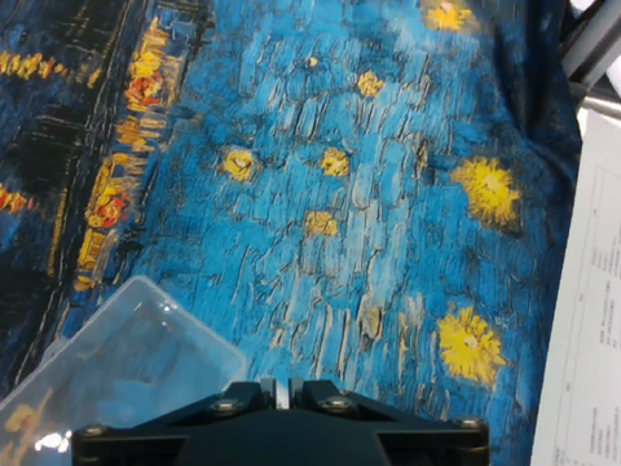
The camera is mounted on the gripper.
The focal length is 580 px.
Estimate the camera's range to the spot at x=73, y=273. I need it in mm. Answer: 367
Estimate the camera's range to the spot at x=431, y=330. I need it in mm. Answer: 388
Find the distance between the spot at x=536, y=77 and the camera. I need it in mm. Answer: 473
Along the viewing direction, how far away is the spot at x=440, y=264? I need it in mm. Answer: 410
Could you estimate how far the spot at x=269, y=124 is from the camera? I need it in mm. Answer: 433
